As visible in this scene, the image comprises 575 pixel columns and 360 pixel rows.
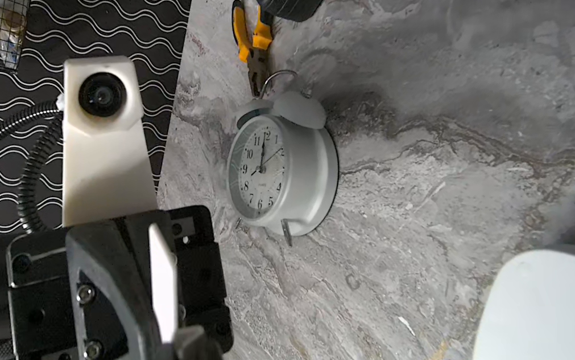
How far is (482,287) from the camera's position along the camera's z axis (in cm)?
27.9

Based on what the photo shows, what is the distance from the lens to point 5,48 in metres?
0.452

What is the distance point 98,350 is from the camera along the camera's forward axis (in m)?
0.141

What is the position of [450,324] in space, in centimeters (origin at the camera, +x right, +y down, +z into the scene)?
(9.9, 8.6, 29.1)

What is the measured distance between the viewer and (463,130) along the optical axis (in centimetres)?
29.5

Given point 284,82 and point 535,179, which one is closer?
point 535,179

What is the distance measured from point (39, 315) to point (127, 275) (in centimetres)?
7.3

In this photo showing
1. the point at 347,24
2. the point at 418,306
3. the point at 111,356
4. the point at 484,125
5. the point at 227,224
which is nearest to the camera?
the point at 111,356

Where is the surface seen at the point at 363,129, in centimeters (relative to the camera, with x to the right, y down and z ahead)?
(6.0, -4.3, 35.8)

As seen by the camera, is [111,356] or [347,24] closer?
[111,356]

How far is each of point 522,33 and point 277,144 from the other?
0.185m

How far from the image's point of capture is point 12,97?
57.4cm

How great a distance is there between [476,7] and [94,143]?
0.269 meters

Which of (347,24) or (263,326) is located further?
(263,326)

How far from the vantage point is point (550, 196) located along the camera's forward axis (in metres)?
0.256

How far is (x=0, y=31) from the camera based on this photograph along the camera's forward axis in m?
0.440

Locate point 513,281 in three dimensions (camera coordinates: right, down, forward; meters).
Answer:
(0.107, 0.045, 0.228)

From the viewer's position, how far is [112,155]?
0.551 feet

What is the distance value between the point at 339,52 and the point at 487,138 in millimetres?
157

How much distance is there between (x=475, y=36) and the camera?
0.293m

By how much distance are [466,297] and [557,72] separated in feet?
0.443

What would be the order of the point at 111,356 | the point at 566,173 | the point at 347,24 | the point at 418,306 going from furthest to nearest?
1. the point at 347,24
2. the point at 418,306
3. the point at 566,173
4. the point at 111,356

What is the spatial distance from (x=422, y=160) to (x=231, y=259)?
0.885 feet
